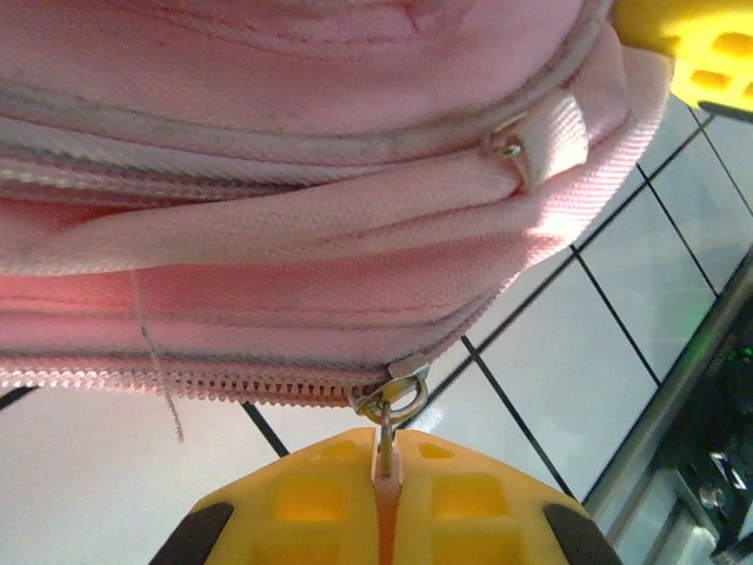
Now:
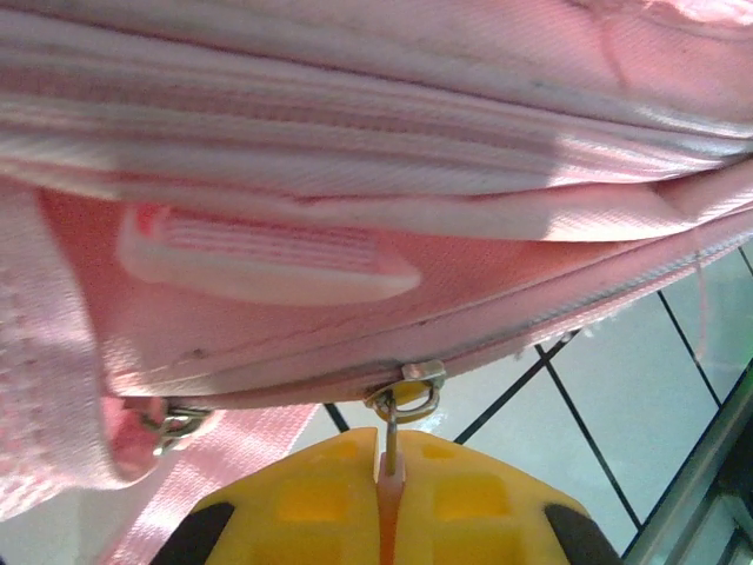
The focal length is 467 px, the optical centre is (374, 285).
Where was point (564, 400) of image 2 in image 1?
[495, 389]
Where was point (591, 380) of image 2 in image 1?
[523, 367]
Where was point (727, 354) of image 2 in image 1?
[667, 332]
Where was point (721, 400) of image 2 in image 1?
[661, 379]
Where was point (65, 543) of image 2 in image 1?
out of view
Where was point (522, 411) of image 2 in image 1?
[452, 402]
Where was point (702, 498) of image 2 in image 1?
[644, 471]
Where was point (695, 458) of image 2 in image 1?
[634, 434]
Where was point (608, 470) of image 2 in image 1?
[544, 452]
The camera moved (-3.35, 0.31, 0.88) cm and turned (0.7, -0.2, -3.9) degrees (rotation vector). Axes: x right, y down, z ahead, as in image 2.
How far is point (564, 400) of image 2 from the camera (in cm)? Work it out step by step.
In image 1: (495, 389)
Lens distortion: small
Corrected for the turn = (495, 389) rotated by (-0.7, 0.2, 3.9) degrees = (490, 403)
Shift in x = 490 - 564 = -74 px
Pixels from centre = 490 - 374 = 116 px
Depth = (focal length * move right - pixels from centre * move ahead) / shift = (467 * (-3.35) - 116 * 0.88) / (-74) = (-1564.45 - 102.08) / (-74) = -1666.53 / (-74) = 22.5 cm
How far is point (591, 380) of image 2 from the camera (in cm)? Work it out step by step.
In image 1: (523, 367)
Lens distortion: small
Corrected for the turn = (523, 367) rotated by (-0.7, 0.2, 3.9) degrees = (519, 383)
Shift in x = 519 - 591 = -72 px
Pixels from centre = 519 - 374 = 145 px
Depth = (focal length * move right - pixels from centre * move ahead) / shift = (467 * (-3.35) - 145 * 0.88) / (-72) = (-1564.45 - 127.6) / (-72) = -1692.05 / (-72) = 23.5 cm
